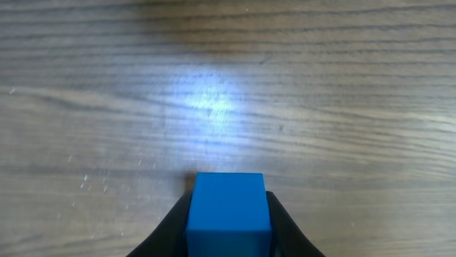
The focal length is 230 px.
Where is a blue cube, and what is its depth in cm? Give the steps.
Location: (229, 223)
Edges: (189, 214), (268, 214)
Size in the image = 268 - 189 = 79 px
Real size ≈ 2.6 cm
Depth = focal length * real size / size in the image = 230 * 2.6 / 79 = 7.6 cm
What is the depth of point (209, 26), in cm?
16.1
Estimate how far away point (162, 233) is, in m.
0.066
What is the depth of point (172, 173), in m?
0.217
